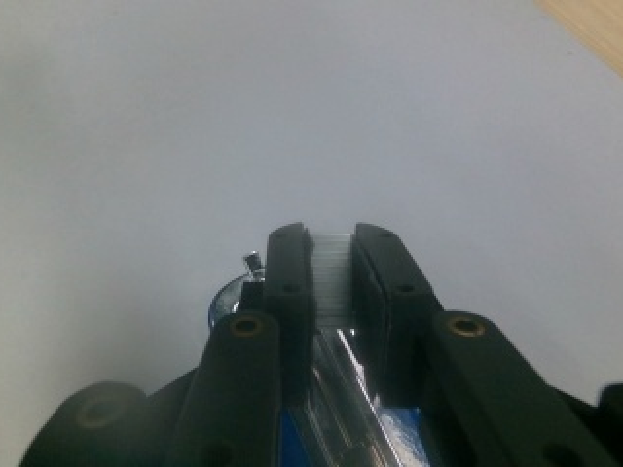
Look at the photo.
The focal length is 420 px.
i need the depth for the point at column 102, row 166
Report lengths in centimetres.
20.5cm.
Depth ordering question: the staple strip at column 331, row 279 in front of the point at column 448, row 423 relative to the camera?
No.
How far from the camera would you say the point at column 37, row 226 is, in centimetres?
19.0cm.
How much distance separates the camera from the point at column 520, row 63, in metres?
0.229m.
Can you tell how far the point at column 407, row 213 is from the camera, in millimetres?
190mm.
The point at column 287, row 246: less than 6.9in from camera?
Yes.
